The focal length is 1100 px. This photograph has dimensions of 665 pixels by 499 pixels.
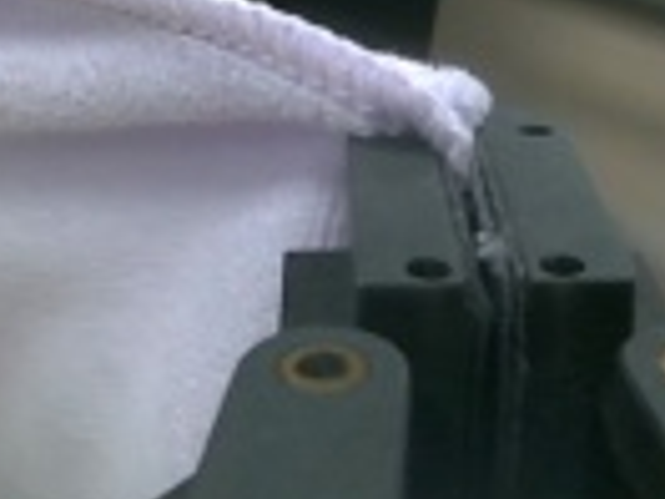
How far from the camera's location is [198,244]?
157mm

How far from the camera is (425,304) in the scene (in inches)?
3.19

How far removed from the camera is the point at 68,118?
15.4 cm

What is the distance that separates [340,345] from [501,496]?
0.023m

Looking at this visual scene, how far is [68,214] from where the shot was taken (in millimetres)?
162

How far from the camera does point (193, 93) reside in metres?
0.148

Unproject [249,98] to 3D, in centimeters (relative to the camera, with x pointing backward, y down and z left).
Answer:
(-14.7, -2.1, 1.1)

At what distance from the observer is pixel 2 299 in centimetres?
16.5

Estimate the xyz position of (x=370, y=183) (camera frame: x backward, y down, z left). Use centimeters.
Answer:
(-10.8, -0.7, -0.4)

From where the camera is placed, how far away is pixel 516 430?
0.084 metres

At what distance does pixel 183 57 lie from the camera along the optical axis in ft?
0.487

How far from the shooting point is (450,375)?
83 mm

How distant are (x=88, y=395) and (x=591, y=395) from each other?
96mm

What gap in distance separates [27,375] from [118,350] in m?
0.018

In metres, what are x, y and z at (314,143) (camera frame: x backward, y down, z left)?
(-0.148, -0.015, 0.002)
